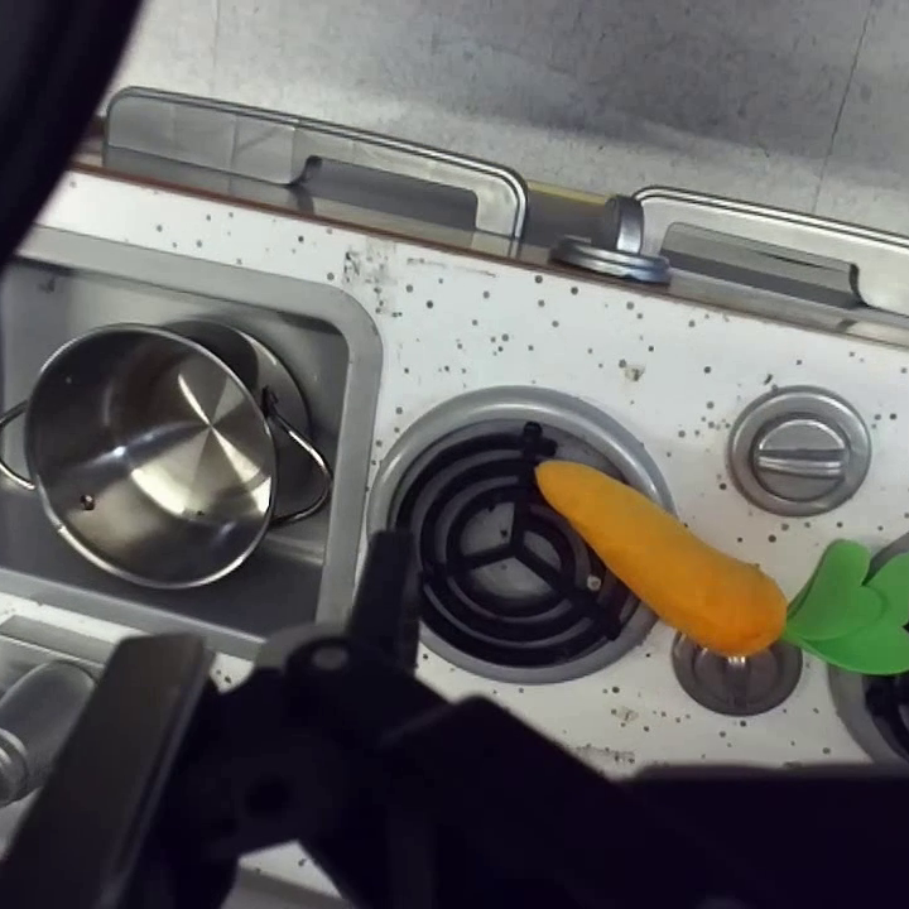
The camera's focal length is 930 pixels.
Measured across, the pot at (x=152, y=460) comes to 12.4 cm.
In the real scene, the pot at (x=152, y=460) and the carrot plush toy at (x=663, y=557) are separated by 26.8 cm, point to point.
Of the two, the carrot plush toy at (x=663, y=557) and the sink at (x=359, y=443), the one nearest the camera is the carrot plush toy.
